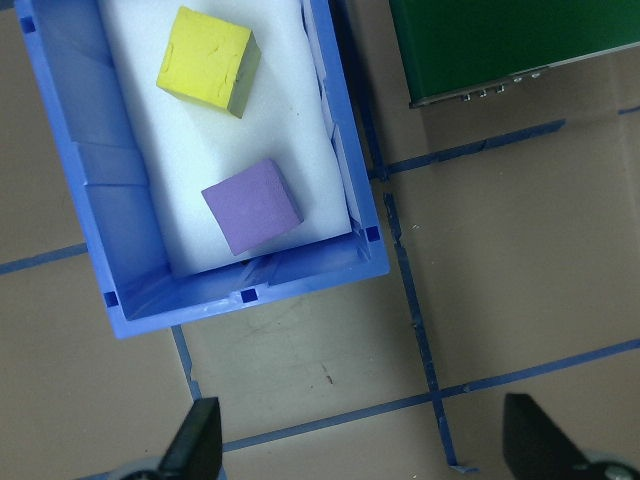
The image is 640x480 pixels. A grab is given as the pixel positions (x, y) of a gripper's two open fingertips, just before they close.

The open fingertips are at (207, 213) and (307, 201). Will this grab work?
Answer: Yes

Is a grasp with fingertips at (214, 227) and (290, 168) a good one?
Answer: Yes

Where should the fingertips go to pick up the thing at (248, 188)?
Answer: [[213, 227], [299, 185]]

